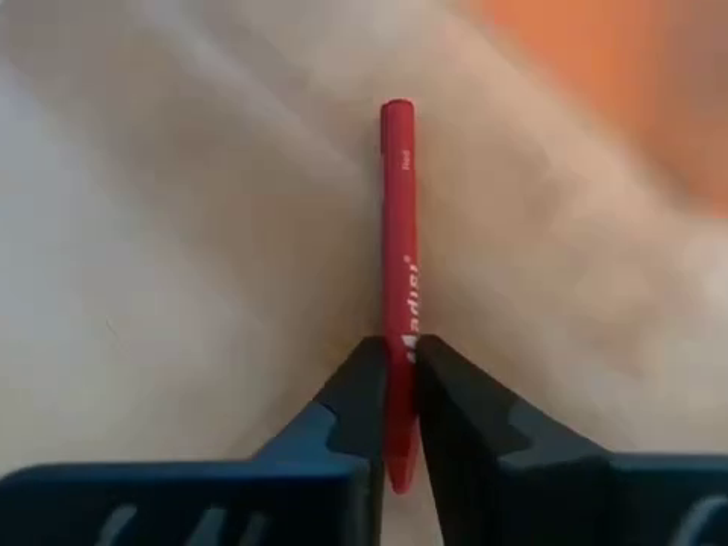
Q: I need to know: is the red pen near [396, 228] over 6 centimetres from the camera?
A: yes
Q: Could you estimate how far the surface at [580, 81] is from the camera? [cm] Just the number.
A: 12.2
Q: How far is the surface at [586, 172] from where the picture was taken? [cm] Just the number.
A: 11.9
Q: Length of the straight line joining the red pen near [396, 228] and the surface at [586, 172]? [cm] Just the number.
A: 5.1
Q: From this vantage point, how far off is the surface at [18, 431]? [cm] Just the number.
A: 10.9
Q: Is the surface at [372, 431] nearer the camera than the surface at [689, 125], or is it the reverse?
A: surface at [372, 431]
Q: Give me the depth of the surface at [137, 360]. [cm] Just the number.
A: 11.1
